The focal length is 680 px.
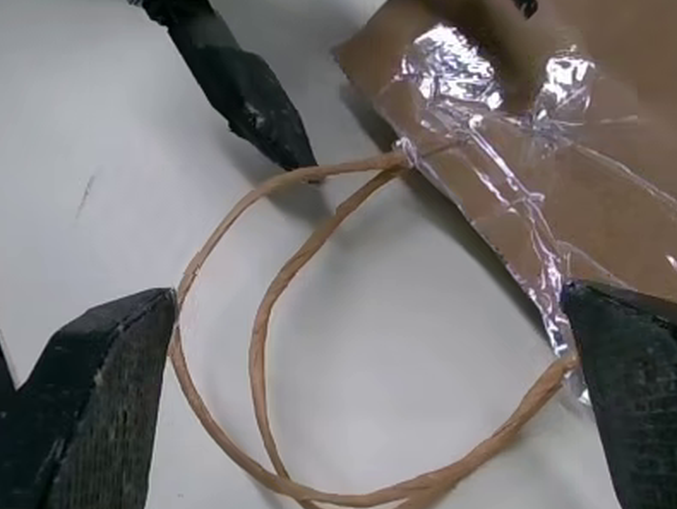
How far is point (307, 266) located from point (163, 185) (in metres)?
0.059

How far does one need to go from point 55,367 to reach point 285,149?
126mm

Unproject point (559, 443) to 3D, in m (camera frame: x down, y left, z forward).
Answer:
(0.046, -0.053, 0.167)

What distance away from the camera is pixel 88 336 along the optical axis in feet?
0.254

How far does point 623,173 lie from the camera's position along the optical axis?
173 millimetres

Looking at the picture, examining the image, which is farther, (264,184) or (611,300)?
(264,184)

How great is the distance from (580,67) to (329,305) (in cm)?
9.5

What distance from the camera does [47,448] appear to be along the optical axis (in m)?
0.061

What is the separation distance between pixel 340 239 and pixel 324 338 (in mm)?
33

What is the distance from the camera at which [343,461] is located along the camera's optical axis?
0.542ft

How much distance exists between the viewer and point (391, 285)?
0.632 feet

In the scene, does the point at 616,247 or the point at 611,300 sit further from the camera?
the point at 616,247

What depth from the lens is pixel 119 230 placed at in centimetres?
20.9

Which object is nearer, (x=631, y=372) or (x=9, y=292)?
(x=631, y=372)

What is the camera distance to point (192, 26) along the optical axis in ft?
0.637

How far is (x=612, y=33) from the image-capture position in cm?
18.6

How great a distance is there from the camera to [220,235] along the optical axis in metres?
0.205

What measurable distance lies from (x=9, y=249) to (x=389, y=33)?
138 mm

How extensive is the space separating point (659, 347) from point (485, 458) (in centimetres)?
9.5

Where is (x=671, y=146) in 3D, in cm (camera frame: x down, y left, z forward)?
(-2.7, -8.2, 17.2)

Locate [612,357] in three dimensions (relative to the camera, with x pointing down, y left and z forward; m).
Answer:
(0.013, -0.036, 0.090)
